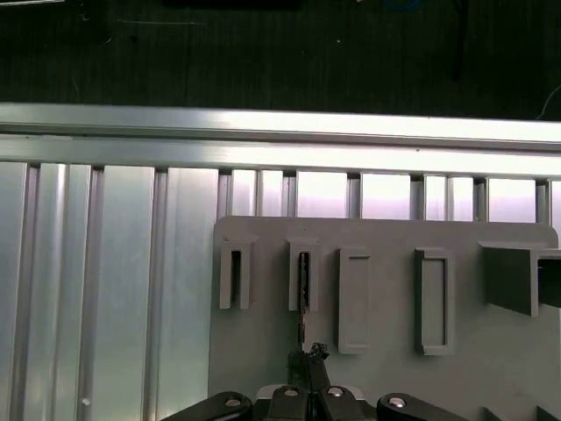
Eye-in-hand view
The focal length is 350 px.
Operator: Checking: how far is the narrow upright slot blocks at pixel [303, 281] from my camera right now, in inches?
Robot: Estimated at 7.6 in.
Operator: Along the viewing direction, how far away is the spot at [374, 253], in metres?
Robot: It's roughly 0.204 m from the lens.
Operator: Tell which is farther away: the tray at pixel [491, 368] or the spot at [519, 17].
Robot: I think the spot at [519, 17].
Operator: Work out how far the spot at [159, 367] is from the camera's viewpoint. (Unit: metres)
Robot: It's roughly 0.207 m from the lens.
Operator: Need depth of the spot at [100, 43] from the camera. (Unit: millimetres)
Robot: Approximately 1022 mm.
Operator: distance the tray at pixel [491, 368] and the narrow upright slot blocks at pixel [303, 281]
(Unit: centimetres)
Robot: That's roughly 12.5 cm.
